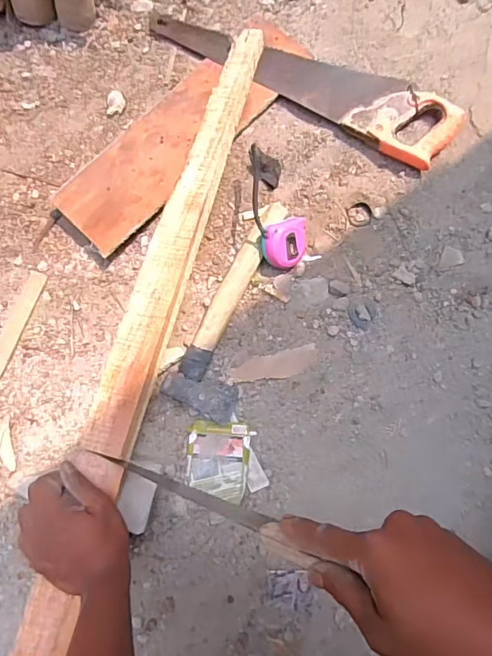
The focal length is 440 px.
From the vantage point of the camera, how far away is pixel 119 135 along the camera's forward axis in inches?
27.08

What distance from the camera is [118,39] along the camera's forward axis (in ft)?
2.342

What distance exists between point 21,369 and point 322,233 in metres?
0.487

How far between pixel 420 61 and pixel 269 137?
11.15 inches

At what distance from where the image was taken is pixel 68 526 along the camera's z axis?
17.52 inches

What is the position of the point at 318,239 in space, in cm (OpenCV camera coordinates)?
(11.2, -13.6, 66.8)

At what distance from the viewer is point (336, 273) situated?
656mm

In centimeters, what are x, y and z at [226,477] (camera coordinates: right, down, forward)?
(-2.6, 20.1, 58.8)

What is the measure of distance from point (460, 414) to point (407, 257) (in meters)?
0.238

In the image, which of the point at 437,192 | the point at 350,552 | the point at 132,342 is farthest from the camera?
the point at 437,192

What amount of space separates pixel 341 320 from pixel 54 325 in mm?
422

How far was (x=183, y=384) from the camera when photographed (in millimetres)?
598

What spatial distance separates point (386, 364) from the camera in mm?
627

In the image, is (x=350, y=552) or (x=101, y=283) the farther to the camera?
(x=101, y=283)

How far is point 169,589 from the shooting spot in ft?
1.863

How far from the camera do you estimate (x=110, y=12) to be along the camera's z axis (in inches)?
28.37

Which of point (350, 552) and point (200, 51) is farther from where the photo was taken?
point (200, 51)

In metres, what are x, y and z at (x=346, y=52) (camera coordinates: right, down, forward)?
(0.164, -0.450, 0.716)

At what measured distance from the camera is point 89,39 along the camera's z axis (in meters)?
0.712

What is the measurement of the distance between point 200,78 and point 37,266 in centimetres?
38.8

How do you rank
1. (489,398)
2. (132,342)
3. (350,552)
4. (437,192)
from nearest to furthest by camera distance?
(350,552) < (132,342) < (489,398) < (437,192)

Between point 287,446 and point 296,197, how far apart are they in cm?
37.5
